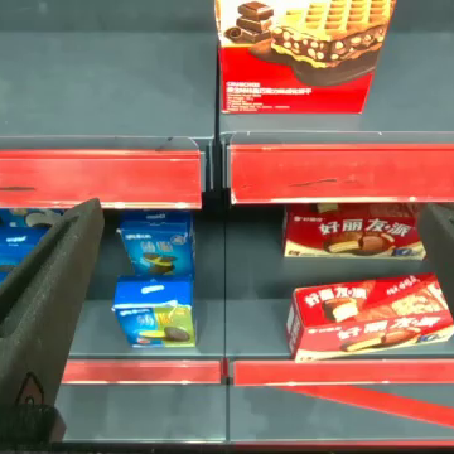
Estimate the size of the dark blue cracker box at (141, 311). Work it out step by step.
Physical span ≈ 9.0 cm
Endpoints: (114, 312), (192, 310)
Span in the image = √((192 − 114)² + (312 − 310)²) = 78 px
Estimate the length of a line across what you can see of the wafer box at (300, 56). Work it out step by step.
Physical span ≈ 9.1 cm
Endpoints: (220, 56), (378, 56)
Span in the image = 378 − 220 = 158 px
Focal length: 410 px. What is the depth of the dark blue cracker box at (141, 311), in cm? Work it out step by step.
Depth = focal length × physical span / span in the image = 410 × 9.0 / 78 = 47.3 cm
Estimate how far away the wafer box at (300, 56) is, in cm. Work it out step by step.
Depth = focal length × physical span / span in the image = 410 × 9.1 / 158 = 23.6 cm
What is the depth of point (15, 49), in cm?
32.9
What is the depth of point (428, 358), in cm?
55.0
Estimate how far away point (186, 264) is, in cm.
58.3
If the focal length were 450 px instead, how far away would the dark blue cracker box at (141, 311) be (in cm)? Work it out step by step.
Depth = focal length × physical span / span in the image = 450 × 9.0 / 78 = 51.9 cm
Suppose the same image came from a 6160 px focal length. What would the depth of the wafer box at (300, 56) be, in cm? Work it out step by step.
Depth = focal length × physical span / span in the image = 6160 × 9.1 / 158 = 354.8 cm
